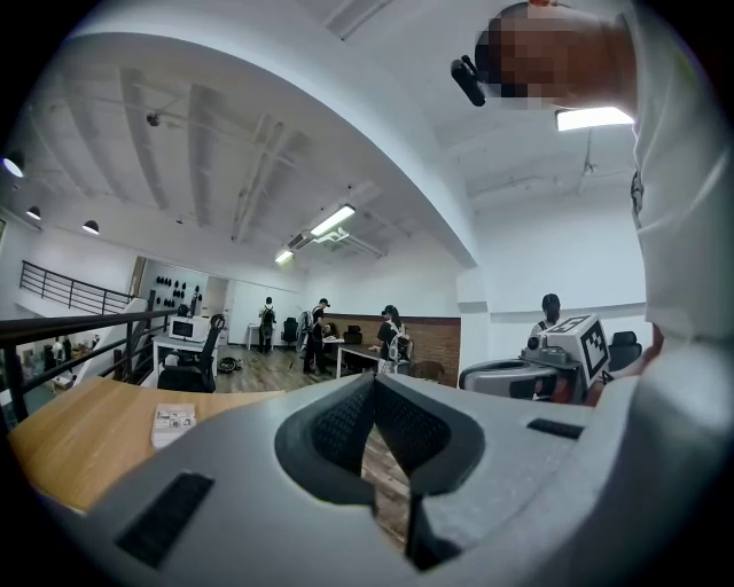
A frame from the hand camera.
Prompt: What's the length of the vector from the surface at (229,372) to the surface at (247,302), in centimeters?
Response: 310 cm

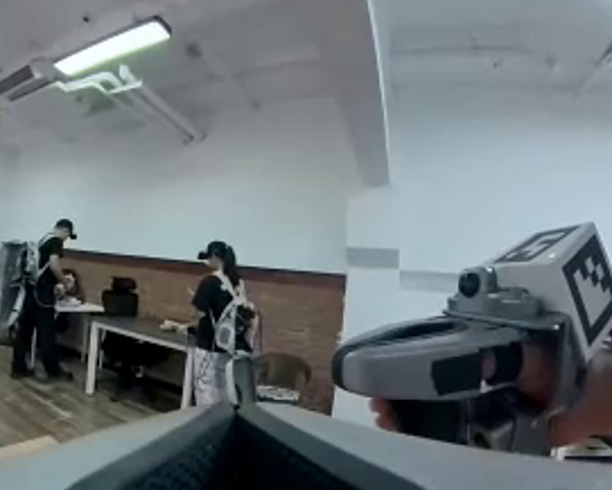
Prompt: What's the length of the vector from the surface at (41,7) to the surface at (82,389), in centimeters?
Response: 361 cm

